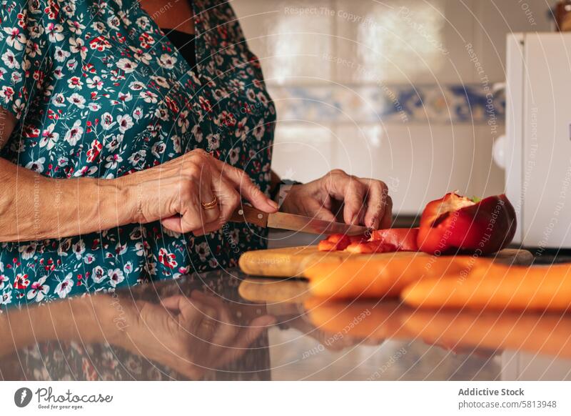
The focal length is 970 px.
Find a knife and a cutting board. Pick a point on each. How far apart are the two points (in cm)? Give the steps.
Knife: pixel (294, 222), depth ≈ 89.3 cm
Cutting board: pixel (316, 256), depth ≈ 84.6 cm
Gap in the image plane ≈ 3.5 cm
Depth gap = 89.3 - 84.6 = 4.7 cm
Straight-line distance = sqrt(gap in the image plane^2 + depth gap^2) = sqrt(3.5^2 + 4.7^2) = 5.9 cm
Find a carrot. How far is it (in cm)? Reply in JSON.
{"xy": [380, 274], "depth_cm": 76.1}
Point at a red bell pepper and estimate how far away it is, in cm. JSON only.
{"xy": [467, 225], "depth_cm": 84.3}
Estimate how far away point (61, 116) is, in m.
0.907
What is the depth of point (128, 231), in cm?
95.0
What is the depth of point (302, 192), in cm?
106.1
